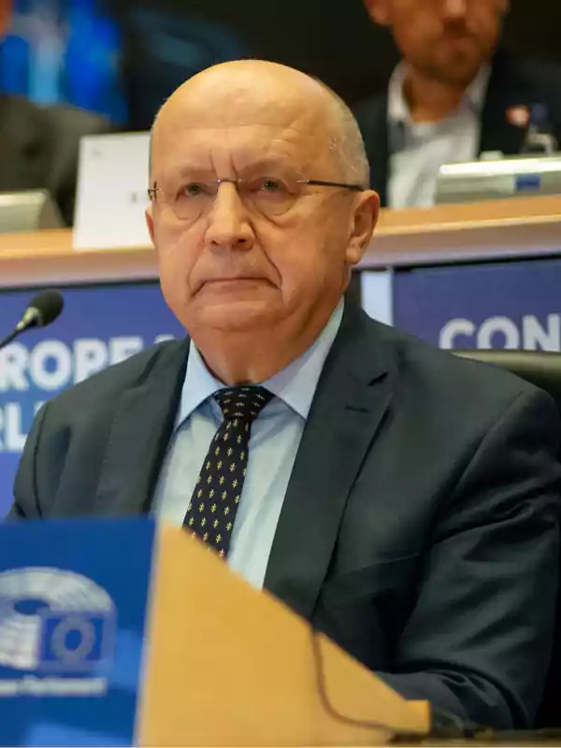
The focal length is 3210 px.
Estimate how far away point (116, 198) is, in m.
6.320
